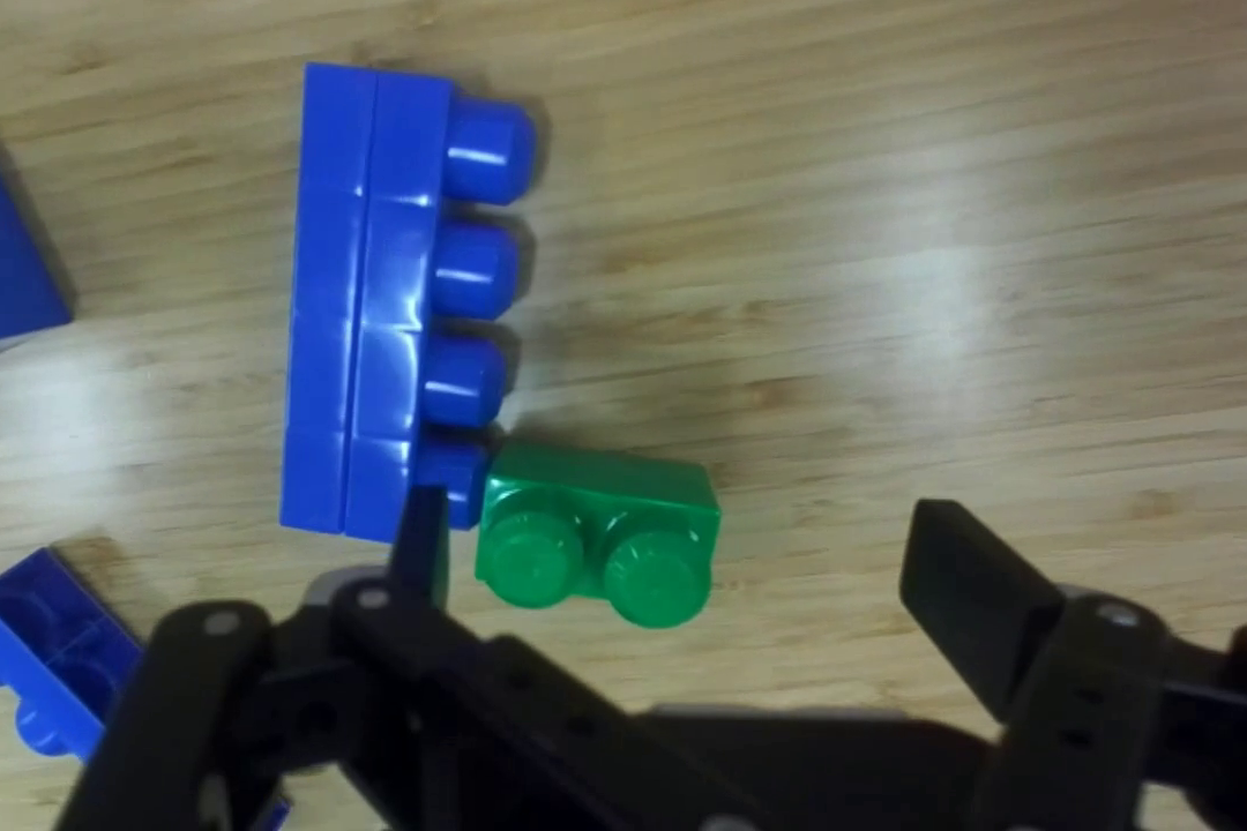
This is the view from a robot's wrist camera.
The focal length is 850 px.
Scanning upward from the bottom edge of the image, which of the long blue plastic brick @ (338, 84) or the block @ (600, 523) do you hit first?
the block
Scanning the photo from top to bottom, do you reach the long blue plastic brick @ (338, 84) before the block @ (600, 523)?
yes
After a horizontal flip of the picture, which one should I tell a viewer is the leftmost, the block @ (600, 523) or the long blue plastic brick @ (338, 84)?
the block
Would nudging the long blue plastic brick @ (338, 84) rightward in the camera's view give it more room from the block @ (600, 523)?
no
